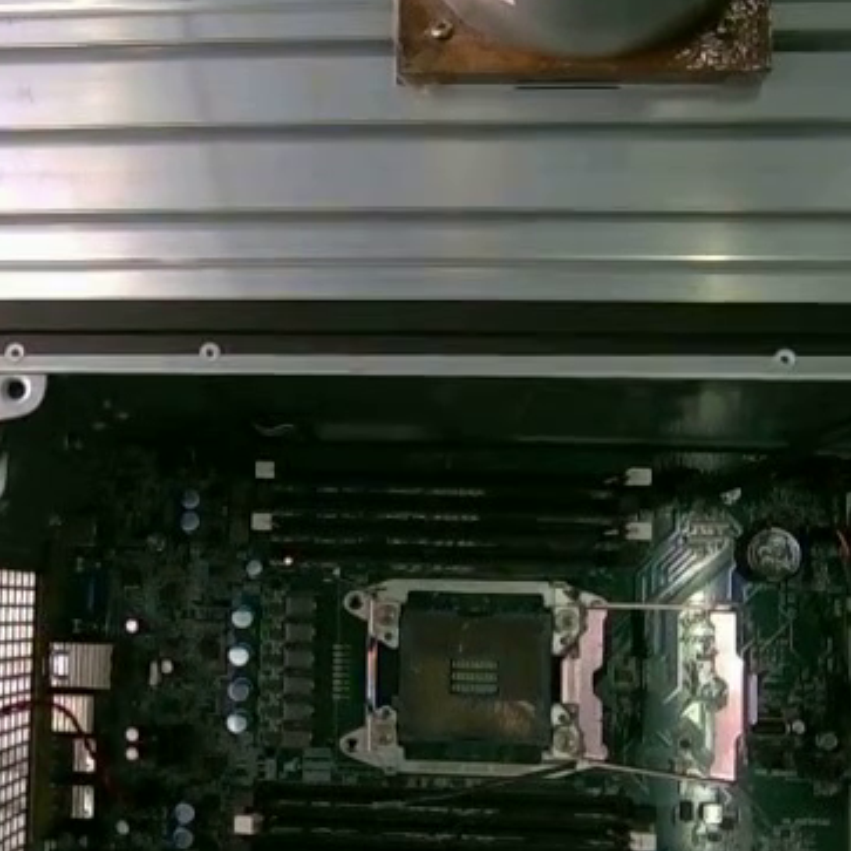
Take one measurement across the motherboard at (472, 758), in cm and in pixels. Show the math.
True span ≈ 29.2 cm
Edge pixels: (64, 743), (839, 773)
Span in the image = √((839 − 64)² + (773 − 743)²) = 776 px
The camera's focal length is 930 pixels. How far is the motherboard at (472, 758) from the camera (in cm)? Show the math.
Depth = focal length × true span ÷ span in the image = 930 × 29.2 ÷ 776 = 35.0 cm
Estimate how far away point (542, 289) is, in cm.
38.7
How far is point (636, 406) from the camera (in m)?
0.260
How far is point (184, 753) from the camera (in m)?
0.364
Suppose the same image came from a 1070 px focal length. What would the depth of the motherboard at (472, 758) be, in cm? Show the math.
Depth = focal length × true span ÷ span in the image = 1070 × 29.2 ÷ 776 = 40.3 cm
